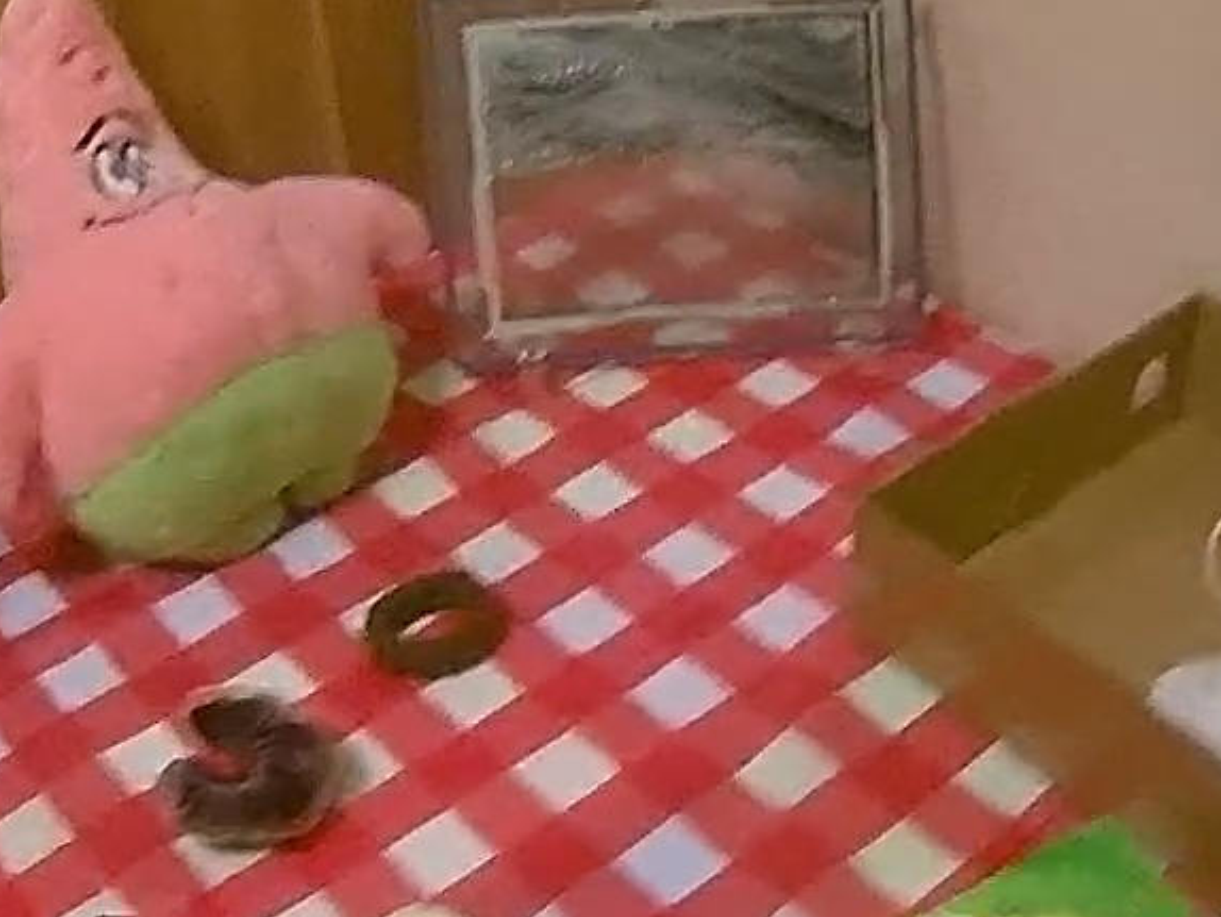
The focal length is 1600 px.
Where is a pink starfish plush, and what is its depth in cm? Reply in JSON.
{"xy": [184, 371], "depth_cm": 58.9}
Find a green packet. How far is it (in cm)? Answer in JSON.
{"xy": [1083, 909], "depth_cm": 38.9}
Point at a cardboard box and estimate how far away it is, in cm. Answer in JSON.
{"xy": [1107, 496], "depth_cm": 63.1}
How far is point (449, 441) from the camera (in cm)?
70.3
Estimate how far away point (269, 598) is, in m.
0.632
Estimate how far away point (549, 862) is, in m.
0.523
